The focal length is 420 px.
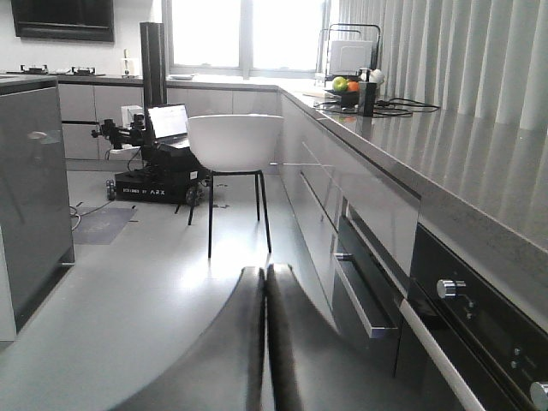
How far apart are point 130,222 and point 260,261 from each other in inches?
38.47

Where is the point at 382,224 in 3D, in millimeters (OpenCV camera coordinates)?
(298, 93, 1067)

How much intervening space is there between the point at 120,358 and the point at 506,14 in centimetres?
179.3

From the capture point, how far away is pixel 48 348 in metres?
1.563

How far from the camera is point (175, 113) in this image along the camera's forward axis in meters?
3.106

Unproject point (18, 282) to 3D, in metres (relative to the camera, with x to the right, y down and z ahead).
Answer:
(-0.944, 0.365, 1.656)

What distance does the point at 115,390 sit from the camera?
4.508ft

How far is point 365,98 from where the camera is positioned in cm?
171.2

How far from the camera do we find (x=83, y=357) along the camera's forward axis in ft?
4.999

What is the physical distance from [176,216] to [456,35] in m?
1.982

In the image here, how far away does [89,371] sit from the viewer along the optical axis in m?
1.460

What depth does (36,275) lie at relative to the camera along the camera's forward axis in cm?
180.2

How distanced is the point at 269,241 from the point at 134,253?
758 millimetres

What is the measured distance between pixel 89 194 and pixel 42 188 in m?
1.496

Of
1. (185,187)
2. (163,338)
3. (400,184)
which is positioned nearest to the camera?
(400,184)

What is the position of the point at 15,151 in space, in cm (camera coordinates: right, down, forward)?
(-92.1, -13.6, 159.8)

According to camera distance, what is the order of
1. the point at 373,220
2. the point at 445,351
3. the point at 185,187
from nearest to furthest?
the point at 445,351
the point at 373,220
the point at 185,187

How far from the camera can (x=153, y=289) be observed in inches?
78.35

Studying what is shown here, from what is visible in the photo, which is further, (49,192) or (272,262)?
(272,262)

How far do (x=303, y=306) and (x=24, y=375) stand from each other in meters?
1.666

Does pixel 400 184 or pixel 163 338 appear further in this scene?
pixel 163 338

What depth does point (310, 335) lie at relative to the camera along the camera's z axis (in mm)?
80

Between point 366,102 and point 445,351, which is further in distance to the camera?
point 366,102
